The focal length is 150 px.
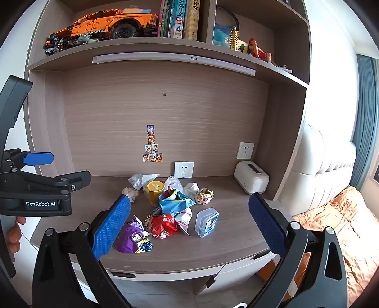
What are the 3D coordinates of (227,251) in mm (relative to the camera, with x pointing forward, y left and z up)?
(345, -112, -276)

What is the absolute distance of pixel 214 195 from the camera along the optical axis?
22.83 inches

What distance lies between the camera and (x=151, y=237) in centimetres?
36.9

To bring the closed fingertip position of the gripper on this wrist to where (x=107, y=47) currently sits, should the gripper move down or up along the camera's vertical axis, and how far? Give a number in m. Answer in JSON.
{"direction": "up", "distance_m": 0.292}

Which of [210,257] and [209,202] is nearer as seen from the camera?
[210,257]

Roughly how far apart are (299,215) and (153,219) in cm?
90.6

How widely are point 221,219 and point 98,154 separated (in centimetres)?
56.5

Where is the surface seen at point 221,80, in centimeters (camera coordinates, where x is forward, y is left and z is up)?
(52.0, -13.2, 30.2)

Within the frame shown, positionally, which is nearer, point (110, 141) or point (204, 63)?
point (204, 63)

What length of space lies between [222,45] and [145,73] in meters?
0.291

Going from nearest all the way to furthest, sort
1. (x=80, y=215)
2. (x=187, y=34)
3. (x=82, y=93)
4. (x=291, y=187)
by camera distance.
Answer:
(x=187, y=34) < (x=80, y=215) < (x=82, y=93) < (x=291, y=187)

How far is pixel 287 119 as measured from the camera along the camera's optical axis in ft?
1.583

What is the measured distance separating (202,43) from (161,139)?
40.5cm

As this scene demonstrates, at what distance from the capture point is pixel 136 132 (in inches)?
21.72

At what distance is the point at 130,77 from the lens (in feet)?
1.488

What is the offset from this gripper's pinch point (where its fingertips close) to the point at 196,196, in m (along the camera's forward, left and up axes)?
(0.379, -0.027, -0.113)

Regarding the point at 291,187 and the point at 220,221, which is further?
the point at 291,187

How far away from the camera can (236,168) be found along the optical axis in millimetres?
696

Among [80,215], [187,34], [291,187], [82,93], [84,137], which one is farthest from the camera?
[291,187]

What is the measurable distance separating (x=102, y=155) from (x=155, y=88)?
36.3 centimetres

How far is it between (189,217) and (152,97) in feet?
1.460

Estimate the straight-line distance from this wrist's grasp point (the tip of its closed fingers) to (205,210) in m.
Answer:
0.287

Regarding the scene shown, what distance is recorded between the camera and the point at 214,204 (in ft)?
1.752

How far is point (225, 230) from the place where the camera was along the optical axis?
415 mm

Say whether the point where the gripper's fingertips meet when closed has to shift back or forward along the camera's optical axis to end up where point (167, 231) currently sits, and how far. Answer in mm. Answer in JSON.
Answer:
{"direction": "forward", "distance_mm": 237}

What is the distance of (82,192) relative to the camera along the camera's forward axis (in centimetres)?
47.4

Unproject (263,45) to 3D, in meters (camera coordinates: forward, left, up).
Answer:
(0.461, -0.344, 0.502)
